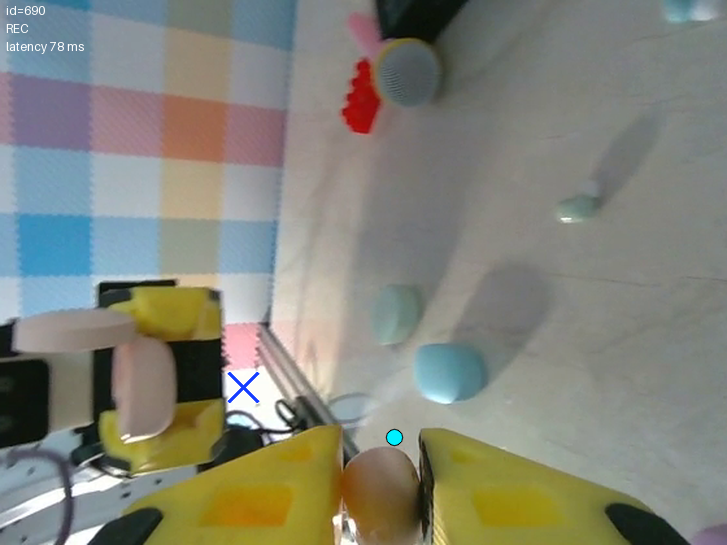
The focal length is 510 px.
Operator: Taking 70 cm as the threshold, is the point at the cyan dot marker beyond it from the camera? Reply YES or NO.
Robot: NO
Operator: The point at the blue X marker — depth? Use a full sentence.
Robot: Judging by eye, the point at the blue X marker is 89.2 cm from the camera.
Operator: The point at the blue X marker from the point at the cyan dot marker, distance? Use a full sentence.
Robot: The 3D distance between the point at the blue X marker and the point at the cyan dot marker comes to 48.7 cm.
